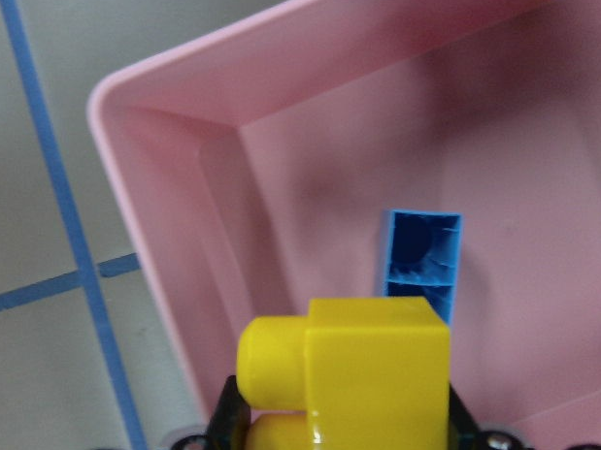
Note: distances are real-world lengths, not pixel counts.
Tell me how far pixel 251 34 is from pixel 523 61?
17.0 centimetres

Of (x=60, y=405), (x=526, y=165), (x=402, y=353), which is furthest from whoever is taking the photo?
(x=60, y=405)

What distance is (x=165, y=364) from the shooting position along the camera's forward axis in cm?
27.3

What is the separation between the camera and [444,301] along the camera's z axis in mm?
222

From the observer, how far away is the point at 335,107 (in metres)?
0.261

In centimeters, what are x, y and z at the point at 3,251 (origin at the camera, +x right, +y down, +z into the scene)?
(-18.2, 1.6, 27.6)

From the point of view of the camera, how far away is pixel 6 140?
0.896 ft

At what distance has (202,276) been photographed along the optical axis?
20.4 cm

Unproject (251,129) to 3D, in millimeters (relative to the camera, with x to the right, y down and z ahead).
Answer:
(-28, -56, 264)

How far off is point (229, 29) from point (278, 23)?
1.8 cm

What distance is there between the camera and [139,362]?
0.274m

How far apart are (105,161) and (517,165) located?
215 millimetres

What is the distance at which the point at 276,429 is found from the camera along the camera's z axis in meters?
0.134

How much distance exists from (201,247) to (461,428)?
0.140 meters

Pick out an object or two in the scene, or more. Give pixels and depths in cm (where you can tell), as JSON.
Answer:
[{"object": "blue block", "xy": [422, 262]}, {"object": "yellow block", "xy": [364, 369], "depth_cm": 12.7}]

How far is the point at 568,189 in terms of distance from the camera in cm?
25.5

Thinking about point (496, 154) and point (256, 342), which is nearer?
point (256, 342)

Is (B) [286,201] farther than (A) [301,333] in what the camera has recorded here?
Yes
